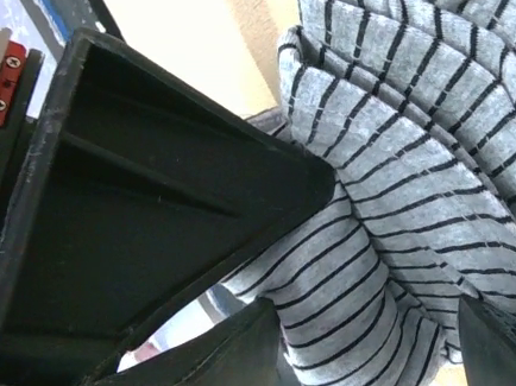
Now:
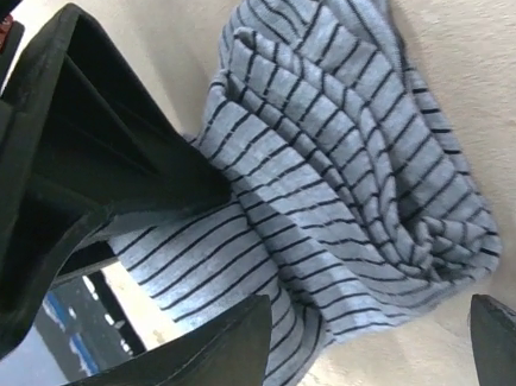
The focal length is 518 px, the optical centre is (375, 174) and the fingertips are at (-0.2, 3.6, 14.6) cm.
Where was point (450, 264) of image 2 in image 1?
out of view
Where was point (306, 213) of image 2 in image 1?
[439, 202]
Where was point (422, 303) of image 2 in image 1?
out of view
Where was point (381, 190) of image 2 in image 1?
out of view
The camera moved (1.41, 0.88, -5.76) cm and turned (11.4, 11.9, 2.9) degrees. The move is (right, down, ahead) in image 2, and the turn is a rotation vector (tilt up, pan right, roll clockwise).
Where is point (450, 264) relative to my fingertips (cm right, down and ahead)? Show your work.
In image 1: out of view, so can't triangulate
Estimated depth ~ 14.9 cm
Right of the camera = (x - centre x) * depth / focal length = (450 - 375) * 14.9 / 518 = 2.2 cm
Down from the camera = (y - centre y) * depth / focal length = (264 - 174) * 14.9 / 518 = 2.6 cm
Offset = (right, down, depth) - fingertips = (2.2, 2.6, 14.9) - (-0.2, 3.6, 14.6) = (2.4, -1.0, 0.3) cm
Between the fingers? maybe
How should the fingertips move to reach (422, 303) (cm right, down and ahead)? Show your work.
In image 1: out of view, so can't triangulate
Estimated depth ~ 15.2 cm
Right of the camera = (x - centre x) * depth / focal length = (422 - 375) * 15.2 / 518 = 1.4 cm
Down from the camera = (y - centre y) * depth / focal length = (303 - 174) * 15.2 / 518 = 3.8 cm
Offset = (right, down, depth) - fingertips = (1.4, 3.8, 15.2) - (-0.2, 3.6, 14.6) = (1.6, 0.2, 0.6) cm
Between the fingers? yes
